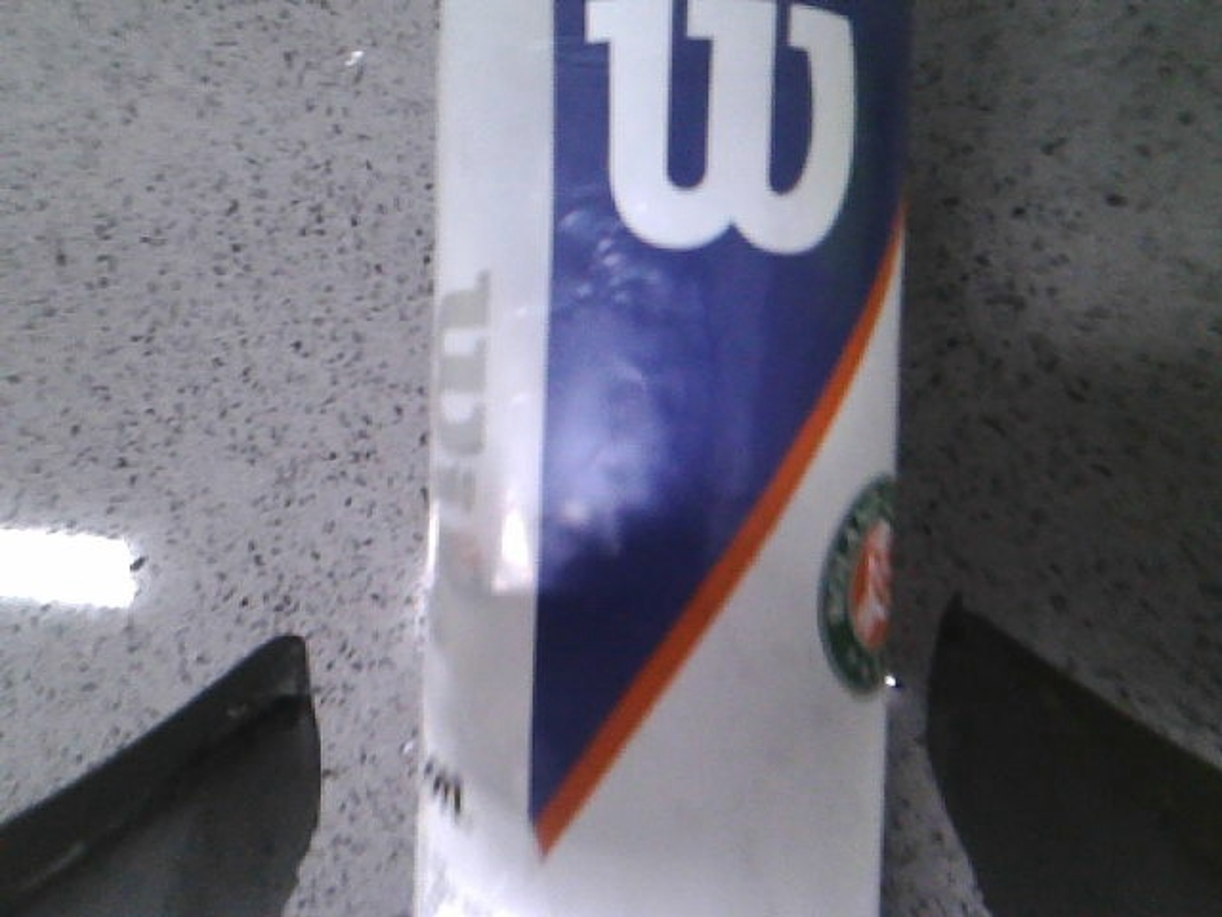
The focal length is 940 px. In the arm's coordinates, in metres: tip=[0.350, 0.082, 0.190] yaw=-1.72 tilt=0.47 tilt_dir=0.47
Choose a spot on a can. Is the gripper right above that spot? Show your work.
Can: pixel (669, 459)
Where the gripper would land: (636, 688)
Offset right in the image ≈ 0.005 m
Offset up in the image ≈ 0.029 m
Image right, in the arm's axes = (cos(yaw), sin(yaw)) = (cos(-1.72), sin(-1.72)) = (-0.149, -0.989)
Image up, in the arm's axes = (-sin(yaw), cos(yaw)) = (0.989, -0.149)
Move = offset right × image right + offset up × image up = 0.005 × (-0.149, -0.989) + 0.029 × (0.989, -0.149) = (0.028, -0.009) m
Target = tip + move = (0.350, 0.082) + (0.028, -0.009) = (0.378, 0.073) m
Length of the move = √(0.028² + (-0.009)²) = 0.029 m
Lined up (within 0.02 m)? 0.029 ≥ 0.02, so no
